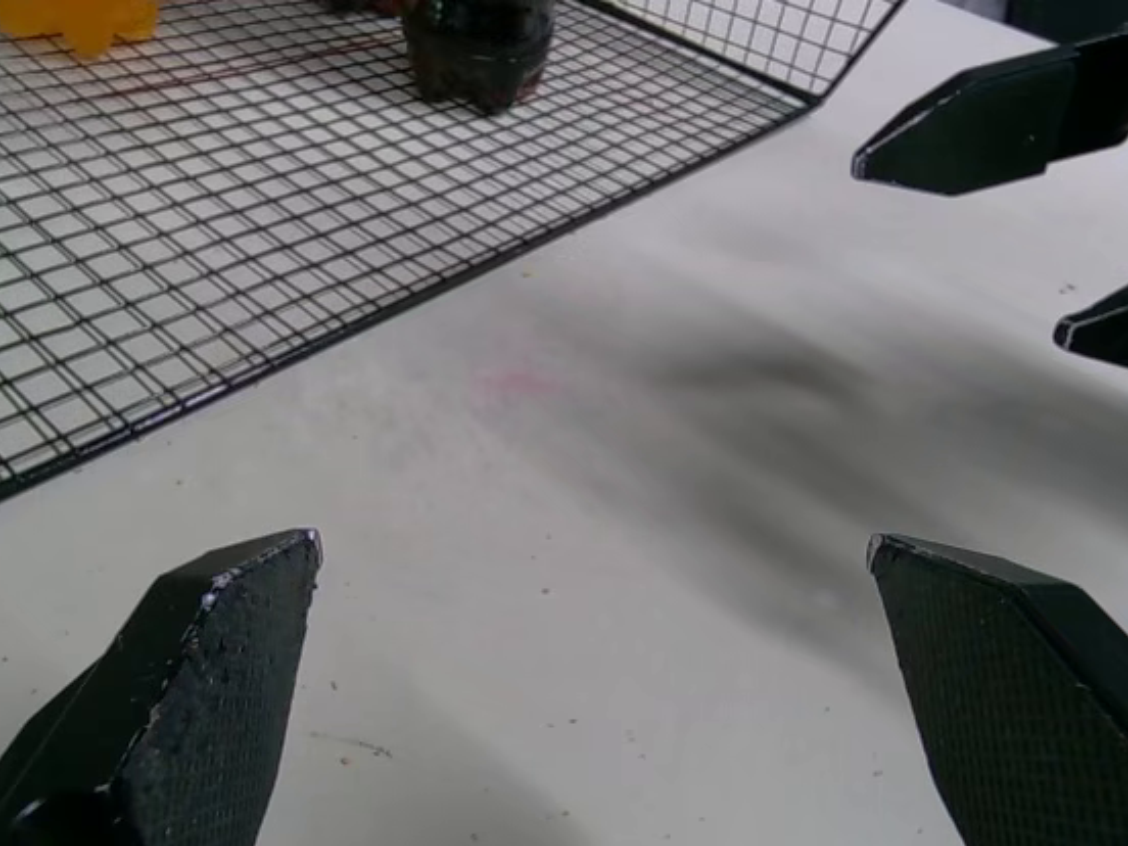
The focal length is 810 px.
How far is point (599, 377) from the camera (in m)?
0.217
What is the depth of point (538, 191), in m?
0.284
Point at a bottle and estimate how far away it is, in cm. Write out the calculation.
Pixel: (475, 50)
Opposite edges: (411, 57), (544, 57)
Size in the image = 544 - 411 = 133 px
Actual size: about 5.2 cm
Depth = focal length * actual size / size in the image = 810 * 5.2 / 133 = 31.7 cm
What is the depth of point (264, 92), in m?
0.305
